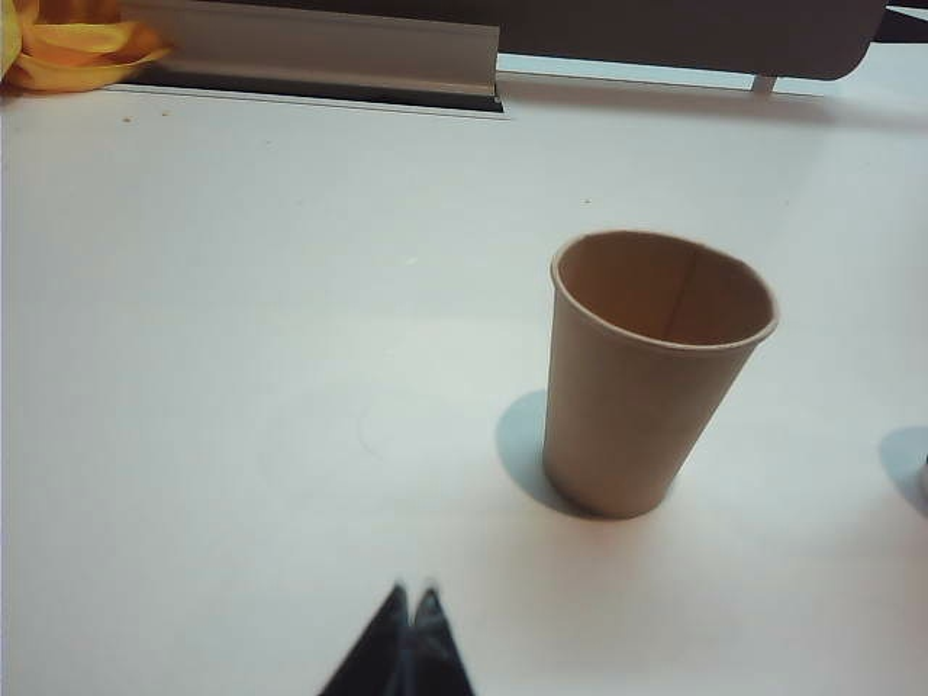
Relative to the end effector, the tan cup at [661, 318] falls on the right.
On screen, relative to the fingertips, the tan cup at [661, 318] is higher.
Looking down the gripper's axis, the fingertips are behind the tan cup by 17.1 cm.
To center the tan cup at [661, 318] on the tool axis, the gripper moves 8.1 cm to the right and 3.6 cm down.
